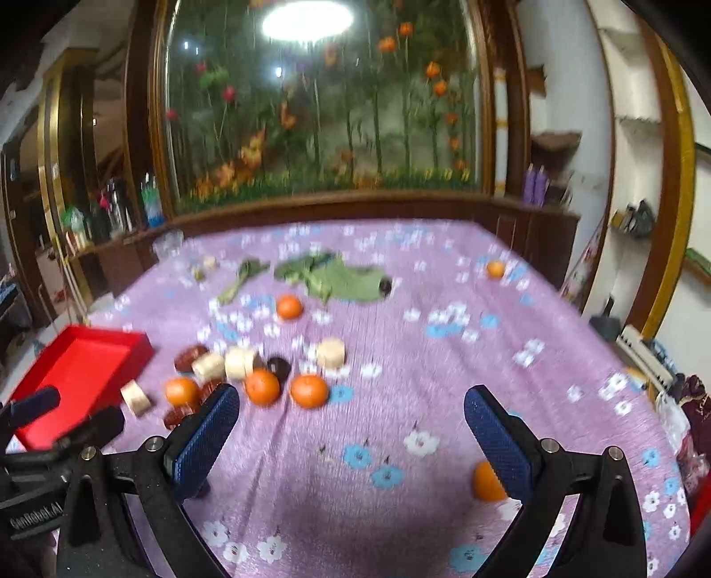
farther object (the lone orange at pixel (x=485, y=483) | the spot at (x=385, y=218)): The spot at (x=385, y=218).
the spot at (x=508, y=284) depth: 40 centimeters.
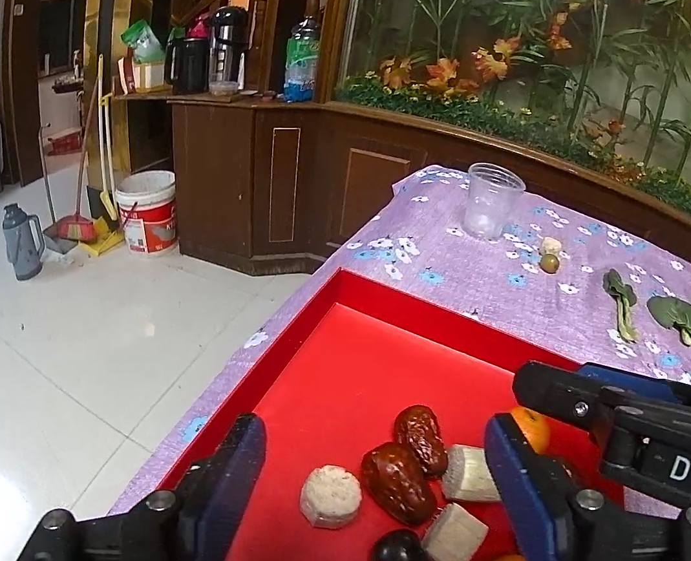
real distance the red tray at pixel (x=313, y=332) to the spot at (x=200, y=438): 13 centimeters.
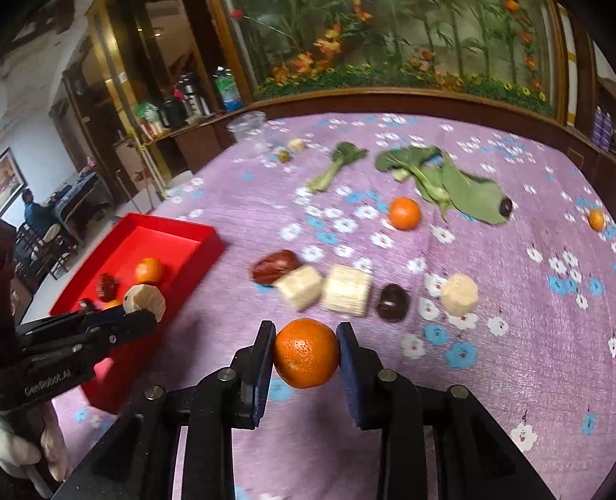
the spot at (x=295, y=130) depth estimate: 55 centimeters.
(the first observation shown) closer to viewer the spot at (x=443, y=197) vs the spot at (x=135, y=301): The spot at (x=135, y=301).
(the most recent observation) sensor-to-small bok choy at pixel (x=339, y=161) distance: 36 centimeters.
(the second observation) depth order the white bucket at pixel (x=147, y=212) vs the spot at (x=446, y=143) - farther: The white bucket at pixel (x=147, y=212).
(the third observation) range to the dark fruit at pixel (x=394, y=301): 16 centimeters.
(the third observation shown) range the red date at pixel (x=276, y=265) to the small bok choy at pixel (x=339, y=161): 23 centimeters.
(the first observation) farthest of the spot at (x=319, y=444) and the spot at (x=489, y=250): The spot at (x=489, y=250).
